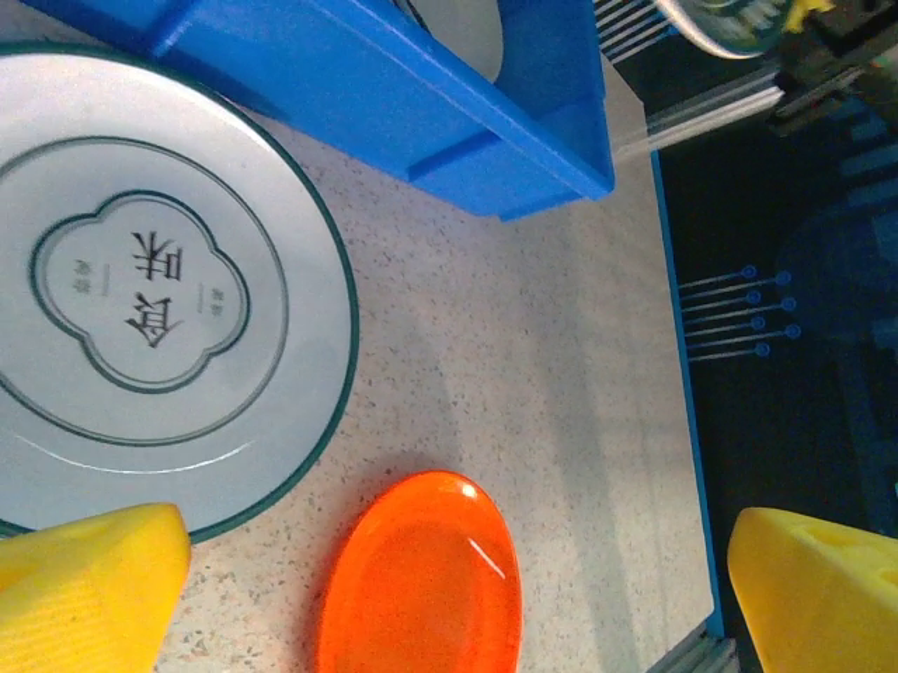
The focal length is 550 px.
(1) Moving sideways, through which edge could the teal-lined plate @ <178, 325> leave the frame after the shorter trip: right or left?
Solution: left
(2) Which way should I slide the picture under the crop box to centre the teal-lined plate @ <178, 325>, left or right?
Solution: right
